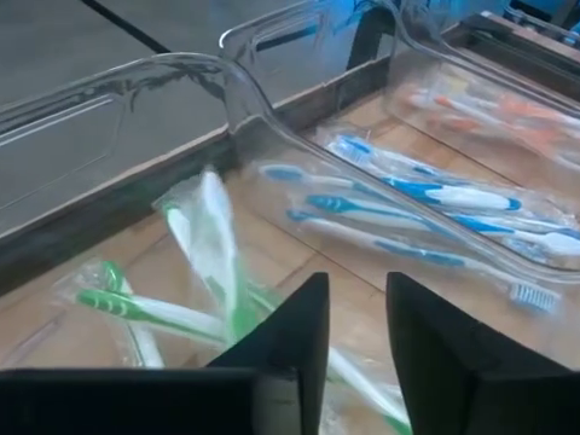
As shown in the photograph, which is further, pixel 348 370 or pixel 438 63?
pixel 438 63

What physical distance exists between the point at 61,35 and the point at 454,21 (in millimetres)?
2297

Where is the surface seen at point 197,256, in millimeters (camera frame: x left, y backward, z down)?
(44, -196, 19)

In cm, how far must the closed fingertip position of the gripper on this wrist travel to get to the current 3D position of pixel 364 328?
12.3

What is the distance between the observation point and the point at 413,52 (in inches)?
13.82

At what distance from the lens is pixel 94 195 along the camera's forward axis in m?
0.237

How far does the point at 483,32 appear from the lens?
0.518m

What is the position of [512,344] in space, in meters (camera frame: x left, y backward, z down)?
(-0.038, -0.063, 0.022)

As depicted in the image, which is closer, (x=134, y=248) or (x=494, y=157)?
(x=134, y=248)

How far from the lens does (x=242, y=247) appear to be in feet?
0.820

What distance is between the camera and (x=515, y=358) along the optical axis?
5.8 centimetres

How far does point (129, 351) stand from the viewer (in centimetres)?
20.0

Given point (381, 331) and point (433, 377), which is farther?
point (381, 331)

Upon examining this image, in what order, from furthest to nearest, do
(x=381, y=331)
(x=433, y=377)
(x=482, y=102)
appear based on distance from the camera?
(x=482, y=102) > (x=381, y=331) > (x=433, y=377)

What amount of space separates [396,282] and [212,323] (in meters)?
0.106

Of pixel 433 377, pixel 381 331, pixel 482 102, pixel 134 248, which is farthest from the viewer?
pixel 482 102

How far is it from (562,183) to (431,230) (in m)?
0.179

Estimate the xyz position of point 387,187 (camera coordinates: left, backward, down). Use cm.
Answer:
(-6.3, -24.8, -1.9)

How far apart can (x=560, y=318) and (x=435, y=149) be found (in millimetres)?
176

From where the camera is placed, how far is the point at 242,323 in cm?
17.6

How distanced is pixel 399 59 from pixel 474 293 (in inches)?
9.06

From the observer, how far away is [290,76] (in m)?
0.328

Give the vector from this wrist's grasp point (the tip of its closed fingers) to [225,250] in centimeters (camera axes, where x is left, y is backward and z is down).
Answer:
(5.2, -9.2, -0.3)

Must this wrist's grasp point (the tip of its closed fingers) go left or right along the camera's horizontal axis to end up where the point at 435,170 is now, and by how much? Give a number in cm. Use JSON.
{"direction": "right", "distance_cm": 9.0}

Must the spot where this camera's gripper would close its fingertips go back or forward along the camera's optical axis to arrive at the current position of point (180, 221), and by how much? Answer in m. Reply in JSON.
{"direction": "forward", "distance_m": 0.101}

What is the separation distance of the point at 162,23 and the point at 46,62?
69.9 centimetres

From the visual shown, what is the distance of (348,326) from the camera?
0.220 m
